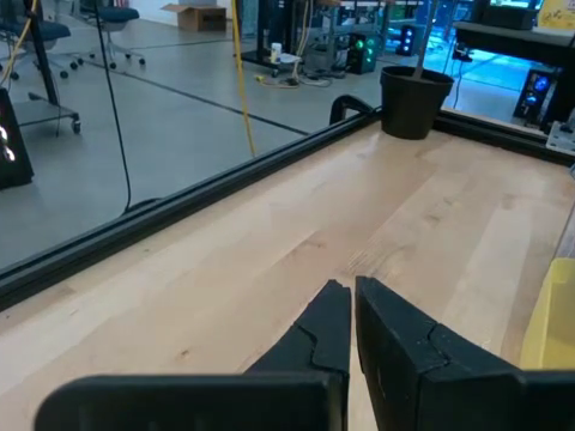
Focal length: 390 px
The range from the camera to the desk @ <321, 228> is 410 mm.
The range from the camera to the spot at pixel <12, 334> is 276 mm.
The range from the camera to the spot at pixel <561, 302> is 275 mm.
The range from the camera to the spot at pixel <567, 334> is 281 mm.
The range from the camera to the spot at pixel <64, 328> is 282 mm.
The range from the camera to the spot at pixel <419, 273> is 356 mm.
